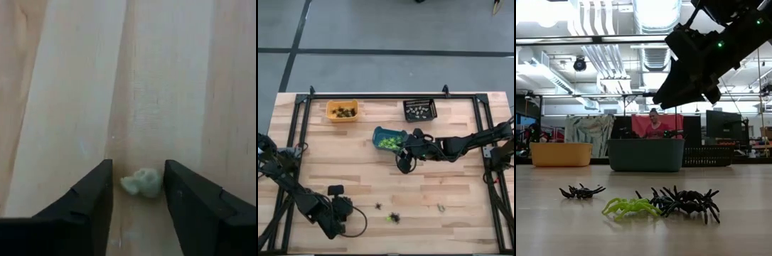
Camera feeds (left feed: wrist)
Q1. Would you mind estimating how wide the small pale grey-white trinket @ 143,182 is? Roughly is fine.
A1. roughly 1 centimetre

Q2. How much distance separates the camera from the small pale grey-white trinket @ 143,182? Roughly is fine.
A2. roughly 10 centimetres

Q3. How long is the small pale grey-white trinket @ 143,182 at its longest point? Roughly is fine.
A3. roughly 2 centimetres

